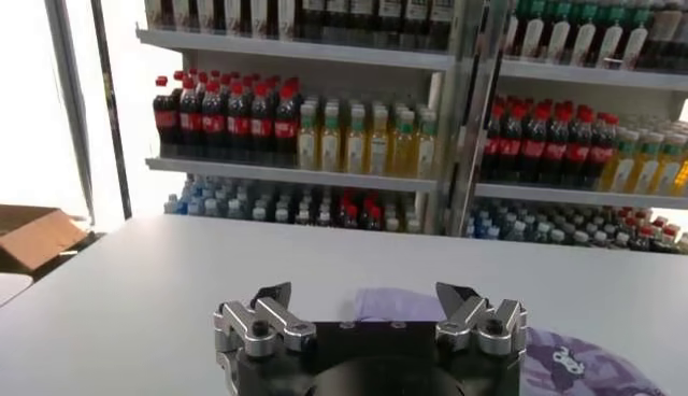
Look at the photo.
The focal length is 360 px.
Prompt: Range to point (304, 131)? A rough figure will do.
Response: 106 centimetres.

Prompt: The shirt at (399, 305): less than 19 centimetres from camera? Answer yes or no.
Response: No.

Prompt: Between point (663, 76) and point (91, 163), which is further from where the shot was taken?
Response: Point (91, 163).

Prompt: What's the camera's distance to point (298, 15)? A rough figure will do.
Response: 98 centimetres.

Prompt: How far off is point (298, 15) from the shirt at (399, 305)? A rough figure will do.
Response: 87 centimetres.

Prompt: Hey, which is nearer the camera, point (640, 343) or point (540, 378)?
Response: Point (540, 378).

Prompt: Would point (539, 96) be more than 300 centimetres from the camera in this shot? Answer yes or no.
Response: No.

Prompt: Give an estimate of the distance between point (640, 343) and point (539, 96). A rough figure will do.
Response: 117 centimetres.

